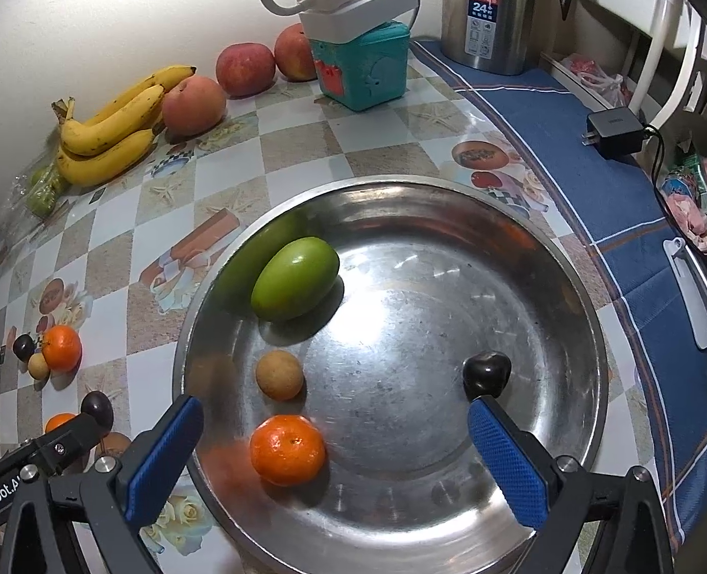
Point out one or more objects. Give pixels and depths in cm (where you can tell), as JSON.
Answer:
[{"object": "steel plate", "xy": [412, 304], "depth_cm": 18.5}, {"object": "green fruit", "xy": [295, 279], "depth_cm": 16.2}, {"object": "teal box", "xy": [366, 67], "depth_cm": 23.1}, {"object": "steel flask", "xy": [488, 14]}, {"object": "charger", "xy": [613, 128]}, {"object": "dark cherry", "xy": [487, 374], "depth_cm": 14.3}]

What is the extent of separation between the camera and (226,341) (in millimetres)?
168

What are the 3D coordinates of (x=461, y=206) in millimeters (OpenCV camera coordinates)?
(67, -50, 183)

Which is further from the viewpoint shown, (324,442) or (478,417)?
(324,442)

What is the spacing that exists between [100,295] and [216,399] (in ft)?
0.540

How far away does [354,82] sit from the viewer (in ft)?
0.804

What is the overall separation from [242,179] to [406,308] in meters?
0.172

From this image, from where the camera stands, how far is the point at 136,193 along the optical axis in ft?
0.836

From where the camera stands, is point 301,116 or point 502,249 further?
point 301,116

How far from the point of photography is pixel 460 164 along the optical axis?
0.767ft

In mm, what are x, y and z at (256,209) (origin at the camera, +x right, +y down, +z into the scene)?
(-73, -59, 225)

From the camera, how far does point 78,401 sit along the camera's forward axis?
16.7 centimetres

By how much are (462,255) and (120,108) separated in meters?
0.411

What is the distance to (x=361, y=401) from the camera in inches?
6.40

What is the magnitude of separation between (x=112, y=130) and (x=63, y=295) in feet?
0.625

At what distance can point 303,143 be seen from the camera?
0.840 feet

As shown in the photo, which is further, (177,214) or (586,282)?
(177,214)

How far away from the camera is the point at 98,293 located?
0.209m
